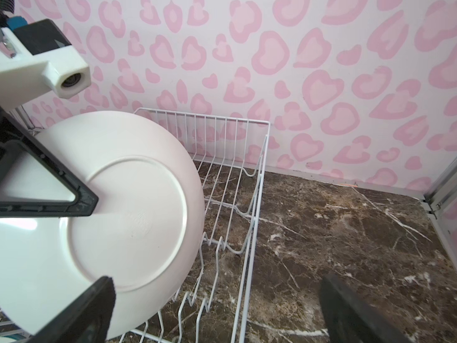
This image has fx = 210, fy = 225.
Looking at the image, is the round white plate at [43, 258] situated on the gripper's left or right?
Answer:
left
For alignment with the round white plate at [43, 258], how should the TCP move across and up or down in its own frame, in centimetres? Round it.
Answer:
left by 12 cm, down by 3 cm
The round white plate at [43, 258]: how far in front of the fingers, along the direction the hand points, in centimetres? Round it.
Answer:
~4 cm
